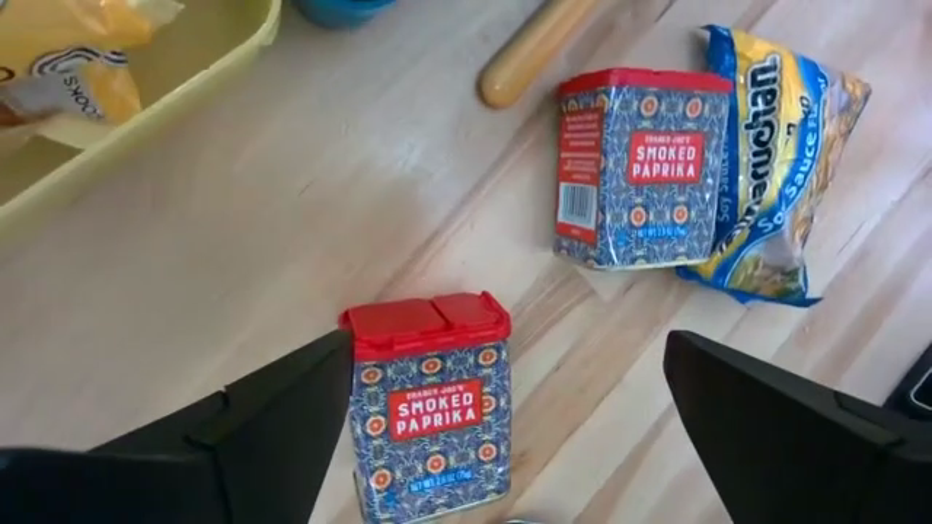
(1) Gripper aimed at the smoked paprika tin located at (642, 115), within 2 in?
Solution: no
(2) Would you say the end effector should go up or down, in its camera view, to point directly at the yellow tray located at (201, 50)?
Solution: up
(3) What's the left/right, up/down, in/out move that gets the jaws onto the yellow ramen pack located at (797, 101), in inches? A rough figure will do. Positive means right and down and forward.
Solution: 6, -2, 5
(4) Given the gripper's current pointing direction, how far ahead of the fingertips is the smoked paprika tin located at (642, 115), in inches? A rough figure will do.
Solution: 4
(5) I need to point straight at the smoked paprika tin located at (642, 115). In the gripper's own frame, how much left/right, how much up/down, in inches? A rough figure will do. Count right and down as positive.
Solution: 2, -2
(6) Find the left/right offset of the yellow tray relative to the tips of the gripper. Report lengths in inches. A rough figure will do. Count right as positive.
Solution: -4
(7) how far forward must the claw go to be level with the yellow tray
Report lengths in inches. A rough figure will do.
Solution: 4
